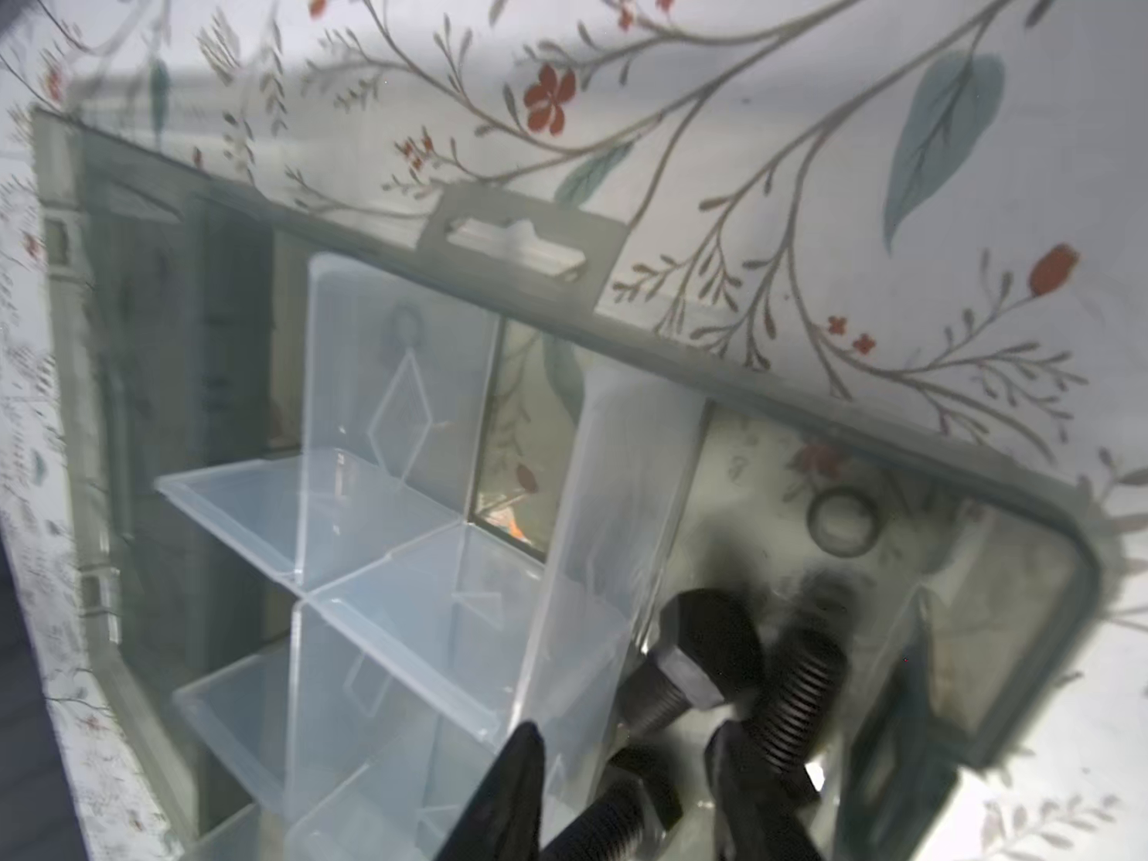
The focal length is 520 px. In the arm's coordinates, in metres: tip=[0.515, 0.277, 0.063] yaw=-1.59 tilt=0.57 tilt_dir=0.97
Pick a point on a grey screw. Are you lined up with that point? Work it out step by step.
Grey screw: pixel (698, 668)
Where the gripper would land: (671, 682)
Gap right in the image ≈ 0.006 m
Gap up in the image ≈ 0.004 m
Image right, in the arm's axes = (cos(yaw), sin(yaw)) = (cos(-1.59), sin(-1.59)) = (-0.019, -1.000)
Image up, in the arm's axes = (-sin(yaw), cos(yaw)) = (1.000, -0.019)
Move = gap right · image right + gap up · image up = 0.006 · (-0.019, -1.000) + 0.004 · (1.000, -0.019) = (0.004, -0.006) m
Goal = tip + move = (0.515, 0.277) + (0.004, -0.006) = (0.519, 0.271) m
Distance to move = √(0.004² + (-0.006)²) = 0.007 m
Lined up (within 0.02 m)? 0.007 < 0.02, so yes
